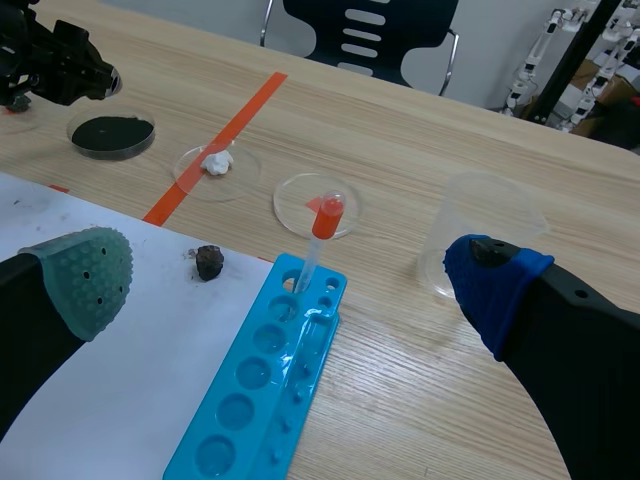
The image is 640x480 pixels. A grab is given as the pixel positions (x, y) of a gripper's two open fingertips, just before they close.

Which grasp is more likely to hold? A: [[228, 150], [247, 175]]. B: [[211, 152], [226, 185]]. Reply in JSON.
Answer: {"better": "B", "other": "slips"}

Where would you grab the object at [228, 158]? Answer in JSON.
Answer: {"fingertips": [[210, 149], [231, 186]]}

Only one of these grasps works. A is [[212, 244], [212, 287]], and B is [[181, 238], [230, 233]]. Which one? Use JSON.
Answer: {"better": "A", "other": "misses"}

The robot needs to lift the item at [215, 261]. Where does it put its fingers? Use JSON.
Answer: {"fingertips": [[184, 270], [237, 261]]}

